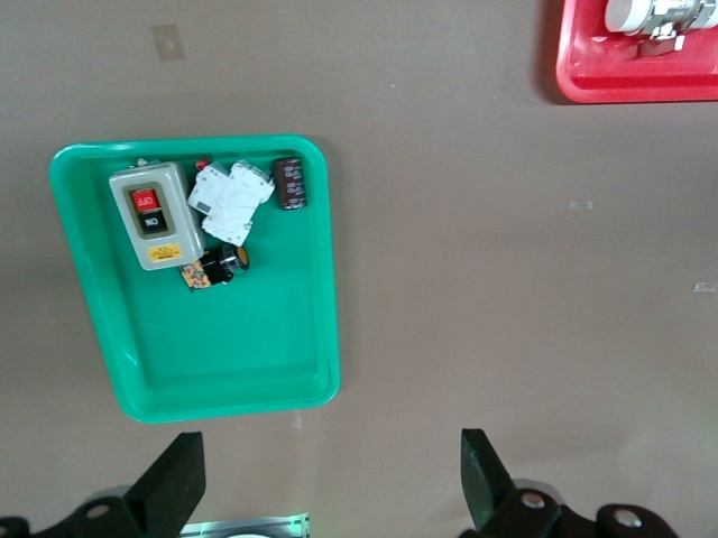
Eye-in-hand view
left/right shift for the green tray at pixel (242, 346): Left 13.9 cm.
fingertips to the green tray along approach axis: 37.0 cm.
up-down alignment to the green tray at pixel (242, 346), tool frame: Down 6.1 cm.
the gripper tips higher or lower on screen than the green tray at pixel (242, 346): Lower.
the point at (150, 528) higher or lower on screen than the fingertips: Lower.
